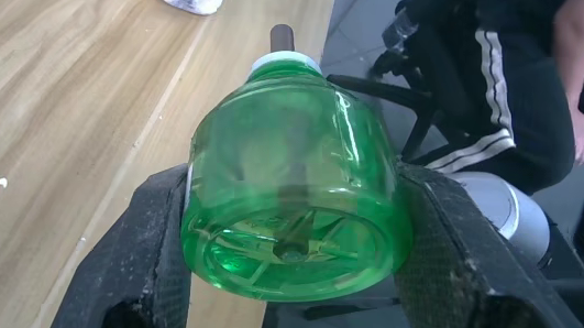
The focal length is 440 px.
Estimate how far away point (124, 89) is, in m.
0.271
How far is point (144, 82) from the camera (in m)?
0.281
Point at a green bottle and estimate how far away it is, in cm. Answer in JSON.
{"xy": [297, 216], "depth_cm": 7.3}
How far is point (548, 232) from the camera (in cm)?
34.6
